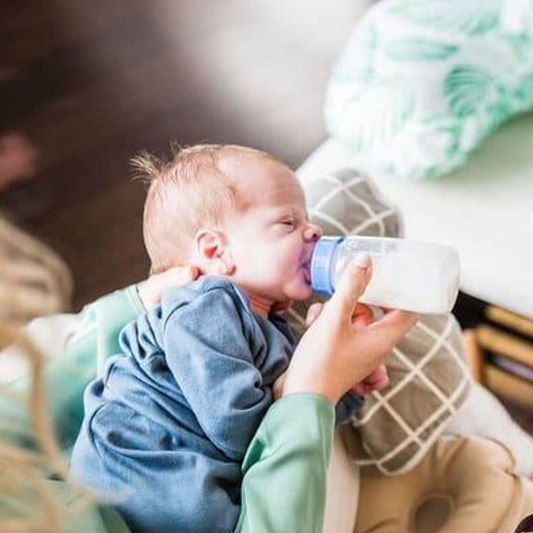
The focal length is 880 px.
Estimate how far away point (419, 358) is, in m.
1.145
